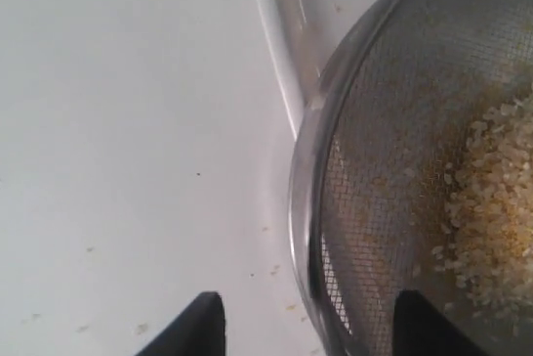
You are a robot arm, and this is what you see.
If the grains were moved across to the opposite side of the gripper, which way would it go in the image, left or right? Left.
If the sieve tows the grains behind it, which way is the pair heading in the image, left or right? Left.
